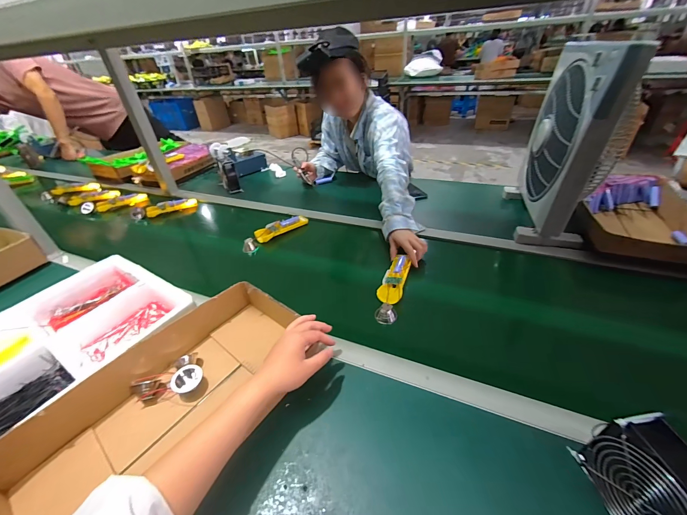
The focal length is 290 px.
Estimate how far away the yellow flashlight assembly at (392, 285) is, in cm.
66.1
